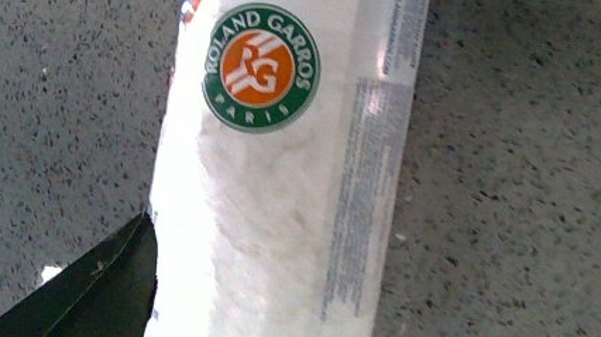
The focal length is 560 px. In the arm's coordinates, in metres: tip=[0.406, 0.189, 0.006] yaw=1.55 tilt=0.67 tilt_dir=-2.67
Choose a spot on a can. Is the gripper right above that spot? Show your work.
Can: at (292, 158)
Spot straight below the gripper: (453, 190)
Offset right in the picture ≈ -0.027 m
Offset up in the picture ≈ 0.012 m
Picture right, in the arm's axes = (cos(yaw), sin(yaw)) = (cos(1.55), sin(1.55)) = (0.021, 1.000)
Picture up, in the arm's axes = (-sin(yaw), cos(yaw)) = (-1.000, 0.021)
Move = offset right × picture right + offset up × picture up = -0.027 × (0.021, 1.000) + 0.012 × (-1.000, 0.021) = (-0.013, -0.027) m
New position = tip + move = (0.406, 0.189) + (-0.013, -0.027) = (0.393, 0.162) m
Length of the move = √((-0.013)² + (-0.027)²) = 0.030 m
Lined up (within 0.02 m)? 0.030 ≥ 0.02, so no
